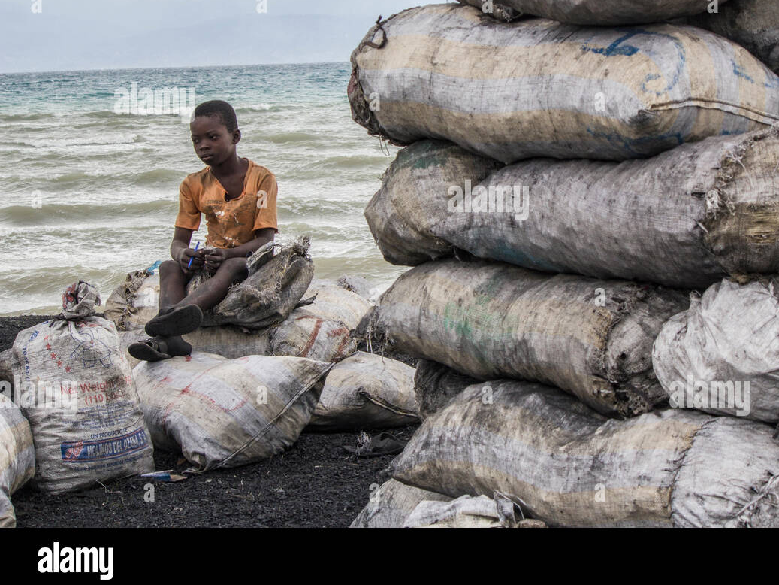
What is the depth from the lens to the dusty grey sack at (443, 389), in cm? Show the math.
Opposite edges: (414, 382), (479, 382)
True size across the view ~ 27.1 cm
Size in the image = 479 - 414 = 65 px
Focal length ~ 990 px
Distance from the camera = focal length * true size / size in the image = 990 * 27.1 / 65 = 412.8 cm
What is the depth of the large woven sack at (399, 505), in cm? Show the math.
Opposite edges: (350, 526), (450, 497)
True size across the view ~ 38.8 cm
Size in the image = sqrt((450 - 350)**2 + (526 - 497)**2) = 104 px
Distance from the camera = focal length * true size / size in the image = 990 * 38.8 / 104 = 369.3 cm
